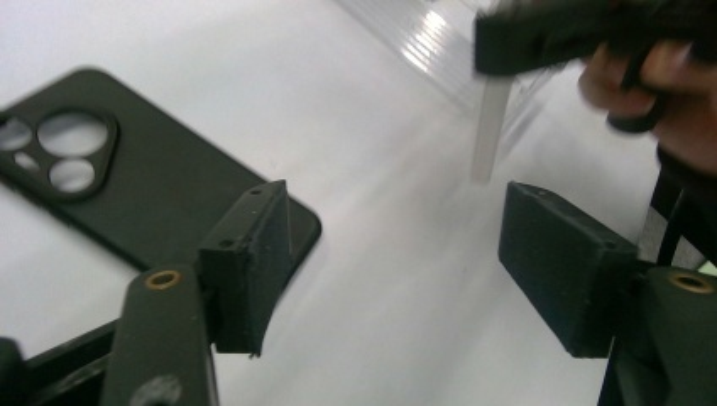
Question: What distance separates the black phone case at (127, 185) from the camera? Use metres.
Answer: 0.181 m

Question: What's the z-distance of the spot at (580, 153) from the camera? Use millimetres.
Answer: 350 mm

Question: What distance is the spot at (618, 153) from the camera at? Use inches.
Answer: 14.7 in

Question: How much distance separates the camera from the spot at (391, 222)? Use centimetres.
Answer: 23.8 cm

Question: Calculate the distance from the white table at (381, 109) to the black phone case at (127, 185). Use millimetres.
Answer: 179 mm

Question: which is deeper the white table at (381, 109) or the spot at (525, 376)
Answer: The white table at (381, 109)

